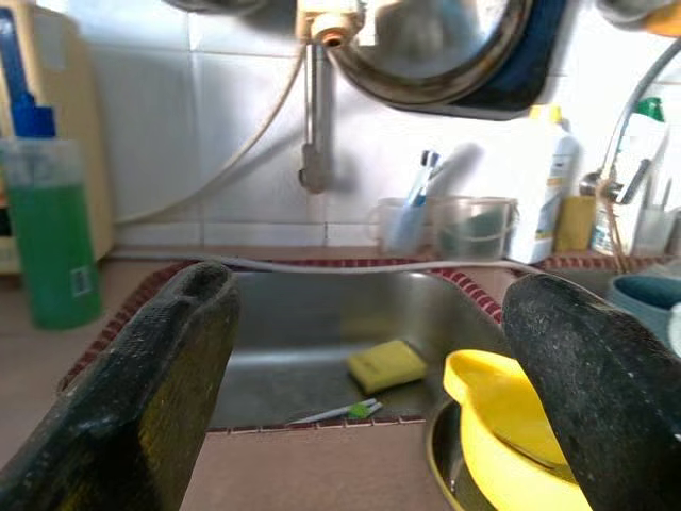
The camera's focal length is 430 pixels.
[INFO] length of the yellow sponge (millimetres): 100
